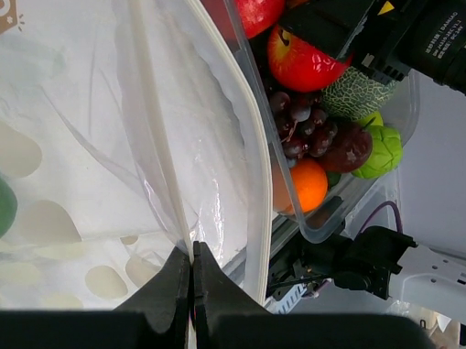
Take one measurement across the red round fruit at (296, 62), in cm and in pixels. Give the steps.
Actual span ≈ 7.5 cm
Edges: (267, 50), (336, 79)
Span in the image = √((336 − 267)² + (79 − 50)²) = 75 px
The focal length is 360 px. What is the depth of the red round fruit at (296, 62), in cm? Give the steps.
Distance = focal length × actual span ÷ span in the image = 360 × 7.5 ÷ 75 = 36.0 cm
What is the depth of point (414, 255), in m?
0.441
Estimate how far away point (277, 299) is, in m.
0.543
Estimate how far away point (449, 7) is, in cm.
24.7
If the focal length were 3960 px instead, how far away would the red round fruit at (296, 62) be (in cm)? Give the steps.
Distance = focal length × actual span ÷ span in the image = 3960 × 7.5 ÷ 75 = 396.0 cm
